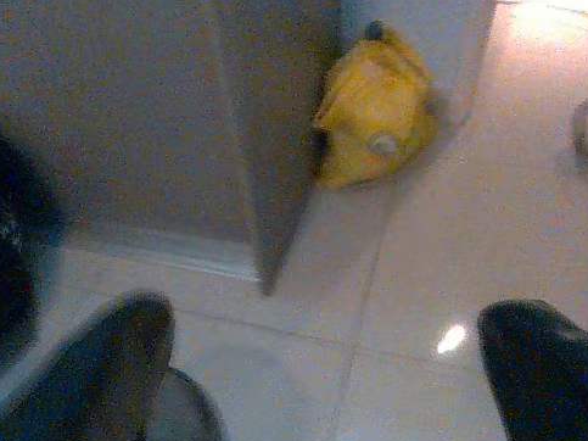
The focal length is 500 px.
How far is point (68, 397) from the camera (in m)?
0.066
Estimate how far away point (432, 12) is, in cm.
100.5
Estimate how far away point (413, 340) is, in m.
0.851
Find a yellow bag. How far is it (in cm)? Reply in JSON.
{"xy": [373, 107], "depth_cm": 92.3}
